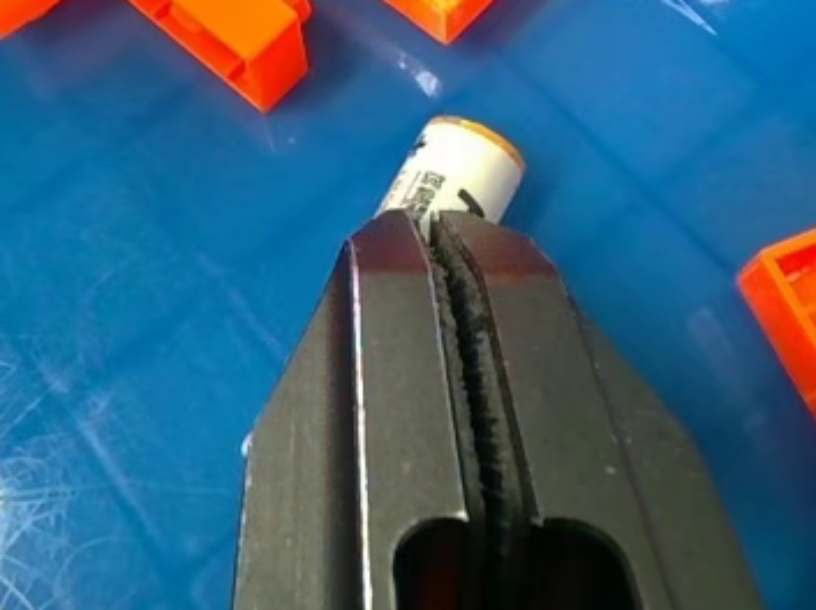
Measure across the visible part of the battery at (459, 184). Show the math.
True size: about 1.5 cm
Endpoints: (407, 158), (506, 208)
Apparent size = sqrt((506 - 407)^2 + (208 - 158)^2) = 111 px
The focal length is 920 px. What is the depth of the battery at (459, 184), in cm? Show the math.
Distance = focal length * true size / apparent size = 920 * 1.5 / 111 = 12.4 cm
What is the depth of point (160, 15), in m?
0.14
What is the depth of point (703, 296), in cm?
11.7
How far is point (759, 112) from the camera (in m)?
0.13
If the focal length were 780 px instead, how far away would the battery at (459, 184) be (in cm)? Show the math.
Distance = focal length * true size / apparent size = 780 * 1.5 / 111 = 10.5 cm
